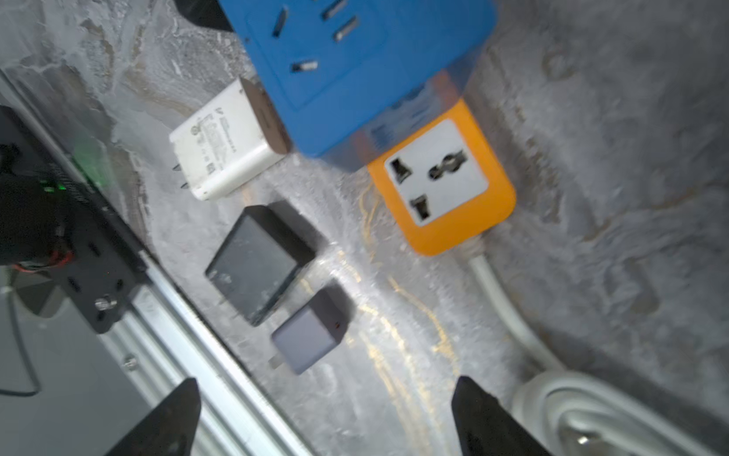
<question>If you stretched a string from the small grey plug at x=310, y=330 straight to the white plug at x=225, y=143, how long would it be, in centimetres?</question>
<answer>11.0</answer>
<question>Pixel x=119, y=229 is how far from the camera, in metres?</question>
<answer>0.212</answer>
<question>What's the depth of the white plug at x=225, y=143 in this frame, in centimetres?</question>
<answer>16.1</answer>
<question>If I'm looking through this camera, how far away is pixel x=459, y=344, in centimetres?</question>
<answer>17.6</answer>
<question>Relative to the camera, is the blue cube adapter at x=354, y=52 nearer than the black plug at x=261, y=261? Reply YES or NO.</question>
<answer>YES</answer>
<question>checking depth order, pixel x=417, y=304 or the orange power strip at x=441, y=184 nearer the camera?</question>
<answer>orange power strip at x=441, y=184</answer>
